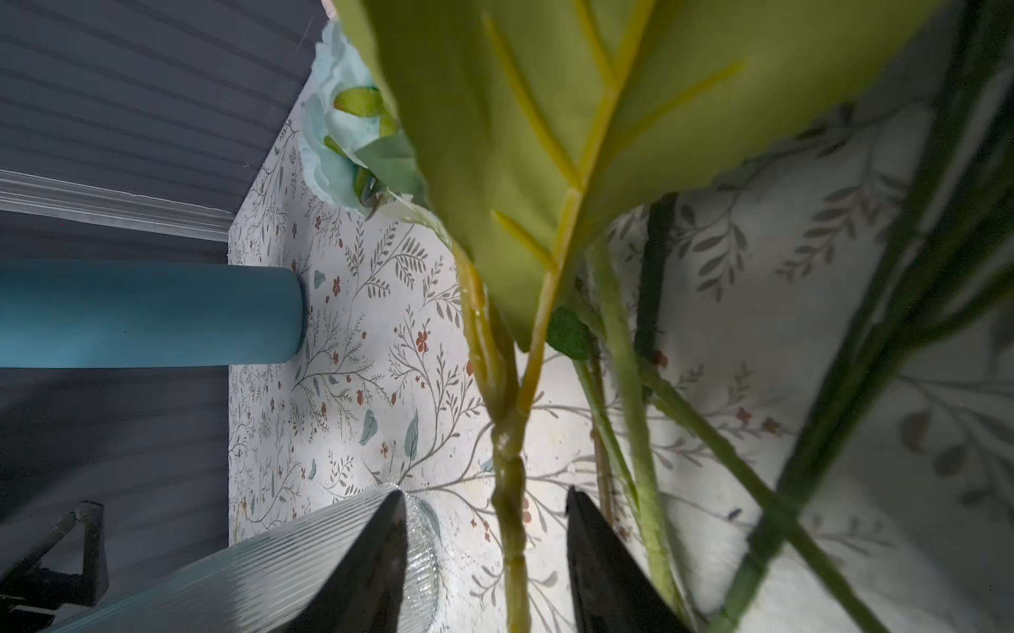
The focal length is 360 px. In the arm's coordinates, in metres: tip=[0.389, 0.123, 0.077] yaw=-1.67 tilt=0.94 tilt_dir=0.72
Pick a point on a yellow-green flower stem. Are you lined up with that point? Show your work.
Yellow-green flower stem: pixel (507, 455)
Spot straight below the gripper: (596, 460)
Gap right in the image ≈ 0.010 m, ignoring height (the point only appears left of the landing spot because of the viewpoint)
Gap up in the image ≈ 0.015 m
Image right, in the arm's axes = (cos(yaw), sin(yaw)) = (cos(-1.67), sin(-1.67)) = (-0.099, -0.995)
Image up, in the arm's axes = (-sin(yaw), cos(yaw)) = (0.995, -0.099)
Move = gap right · image right + gap up · image up = 0.010 · (-0.099, -0.995) + 0.015 · (0.995, -0.099) = (0.014, -0.011) m
Target = tip + move = (0.389, 0.123) + (0.014, -0.011) = (0.403, 0.112) m
Length of the move = √(0.014² + (-0.011)²) = 0.018 m
Lined up (within 0.02 m)? 0.018 < 0.02, so yes
